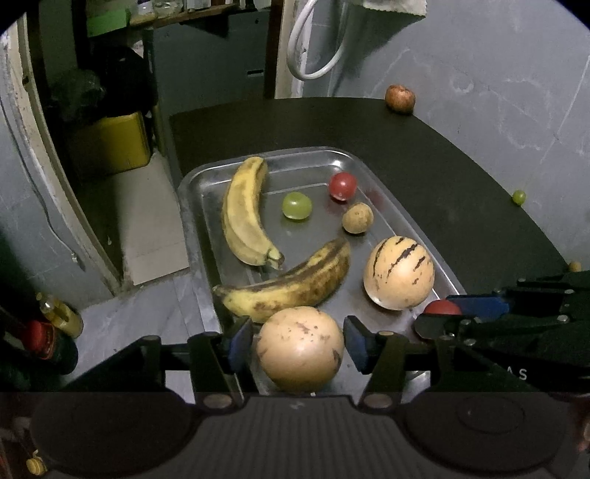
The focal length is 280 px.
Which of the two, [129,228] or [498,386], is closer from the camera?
[498,386]

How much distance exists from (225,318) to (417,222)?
0.729 ft

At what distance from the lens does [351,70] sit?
2.013 ft

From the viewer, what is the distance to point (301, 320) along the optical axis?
0.419 ft

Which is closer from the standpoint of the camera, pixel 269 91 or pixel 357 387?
pixel 357 387

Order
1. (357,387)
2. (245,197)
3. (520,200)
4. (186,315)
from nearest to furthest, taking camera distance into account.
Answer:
1. (357,387)
2. (245,197)
3. (520,200)
4. (186,315)

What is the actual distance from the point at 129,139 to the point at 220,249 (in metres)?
1.506

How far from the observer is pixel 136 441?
40mm

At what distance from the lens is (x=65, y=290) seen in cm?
75.1

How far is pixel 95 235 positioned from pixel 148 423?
0.996 metres

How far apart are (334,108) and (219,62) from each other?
718mm

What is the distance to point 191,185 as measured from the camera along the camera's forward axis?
10.07 inches

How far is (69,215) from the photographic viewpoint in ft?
1.998

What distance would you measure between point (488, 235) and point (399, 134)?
234mm

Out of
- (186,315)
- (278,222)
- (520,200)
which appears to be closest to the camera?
(278,222)

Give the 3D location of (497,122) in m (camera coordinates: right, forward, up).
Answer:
(0.347, 0.341, 0.231)

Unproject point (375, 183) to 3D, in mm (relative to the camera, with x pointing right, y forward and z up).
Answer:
(83, 283, 77)

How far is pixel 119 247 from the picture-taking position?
3.454ft

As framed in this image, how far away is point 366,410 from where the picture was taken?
5.6cm

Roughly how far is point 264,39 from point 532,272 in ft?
3.784

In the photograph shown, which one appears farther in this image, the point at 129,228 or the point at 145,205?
the point at 145,205

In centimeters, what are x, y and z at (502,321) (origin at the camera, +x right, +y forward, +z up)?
(10.8, 11.3, -3.6)

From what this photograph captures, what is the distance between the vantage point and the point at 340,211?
0.894 feet
